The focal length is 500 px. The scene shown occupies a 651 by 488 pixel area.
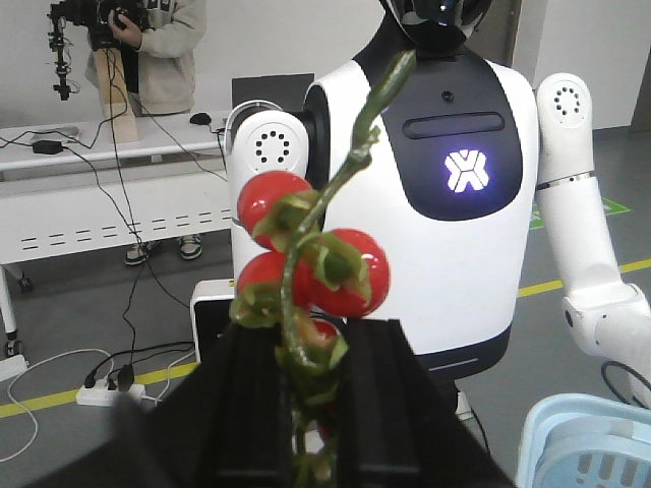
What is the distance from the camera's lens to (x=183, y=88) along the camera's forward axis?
2.362 m

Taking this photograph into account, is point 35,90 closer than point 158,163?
No

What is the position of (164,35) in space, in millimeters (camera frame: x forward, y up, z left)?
(2053, 760, 604)

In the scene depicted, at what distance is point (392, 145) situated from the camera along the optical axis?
1.954 feet

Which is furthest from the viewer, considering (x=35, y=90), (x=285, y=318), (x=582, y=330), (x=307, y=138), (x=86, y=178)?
(x=35, y=90)

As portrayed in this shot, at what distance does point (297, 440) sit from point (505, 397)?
1942 mm

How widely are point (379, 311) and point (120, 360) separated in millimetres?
1646

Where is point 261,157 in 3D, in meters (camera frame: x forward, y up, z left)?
(0.618, 0.080, 0.063)

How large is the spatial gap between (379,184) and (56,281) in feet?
7.816

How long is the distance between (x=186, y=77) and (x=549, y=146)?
1966 mm

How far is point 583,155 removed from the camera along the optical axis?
2.360ft

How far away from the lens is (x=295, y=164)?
2.078 ft

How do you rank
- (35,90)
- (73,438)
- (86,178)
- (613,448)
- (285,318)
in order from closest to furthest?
1. (285,318)
2. (613,448)
3. (73,438)
4. (86,178)
5. (35,90)

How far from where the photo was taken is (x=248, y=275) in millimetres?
117

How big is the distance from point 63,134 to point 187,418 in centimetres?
216.2

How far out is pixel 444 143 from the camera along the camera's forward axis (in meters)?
0.603

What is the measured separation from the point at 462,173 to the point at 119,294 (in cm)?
214.8

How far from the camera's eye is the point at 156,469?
0.236ft

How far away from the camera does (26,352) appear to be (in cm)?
205.0

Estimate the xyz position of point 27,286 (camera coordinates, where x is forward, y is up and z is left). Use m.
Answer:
(2.429, -0.309, 1.367)

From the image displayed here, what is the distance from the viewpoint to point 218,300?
71.31 inches

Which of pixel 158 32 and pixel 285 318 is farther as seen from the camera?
pixel 158 32

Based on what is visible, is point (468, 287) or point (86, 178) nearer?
point (468, 287)
